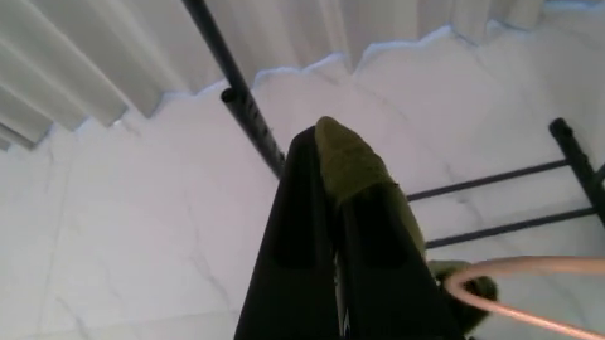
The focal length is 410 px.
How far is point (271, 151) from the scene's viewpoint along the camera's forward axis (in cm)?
69.1

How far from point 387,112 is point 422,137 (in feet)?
0.468

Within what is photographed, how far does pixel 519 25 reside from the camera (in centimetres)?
132.6

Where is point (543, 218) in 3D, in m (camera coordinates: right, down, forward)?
(0.634, 0.126, 1.091)

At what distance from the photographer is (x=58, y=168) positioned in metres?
1.520

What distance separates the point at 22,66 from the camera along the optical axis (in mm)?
1267

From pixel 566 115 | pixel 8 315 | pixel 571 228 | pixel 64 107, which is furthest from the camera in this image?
pixel 64 107

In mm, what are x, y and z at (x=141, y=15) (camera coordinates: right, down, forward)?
(-483, -466, 1184)

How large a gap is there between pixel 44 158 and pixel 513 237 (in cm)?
165.0

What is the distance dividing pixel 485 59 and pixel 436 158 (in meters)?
0.393

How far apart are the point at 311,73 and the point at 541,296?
958 millimetres

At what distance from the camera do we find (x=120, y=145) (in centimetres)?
150.1

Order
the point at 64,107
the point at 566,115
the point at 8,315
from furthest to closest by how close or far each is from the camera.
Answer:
the point at 64,107 > the point at 8,315 > the point at 566,115

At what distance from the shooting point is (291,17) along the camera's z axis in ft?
4.106

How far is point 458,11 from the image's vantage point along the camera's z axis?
4.276ft

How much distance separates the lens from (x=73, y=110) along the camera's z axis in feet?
4.934

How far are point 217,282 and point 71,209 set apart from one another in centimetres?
64.4

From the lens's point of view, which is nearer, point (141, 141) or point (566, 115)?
point (566, 115)

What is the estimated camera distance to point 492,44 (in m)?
1.346

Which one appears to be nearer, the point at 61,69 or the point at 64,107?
the point at 61,69

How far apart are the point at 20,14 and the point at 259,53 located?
0.718m

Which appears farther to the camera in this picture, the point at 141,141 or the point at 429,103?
the point at 141,141

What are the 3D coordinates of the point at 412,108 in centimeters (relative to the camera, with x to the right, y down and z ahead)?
(35.4, -19.8, 131.1)
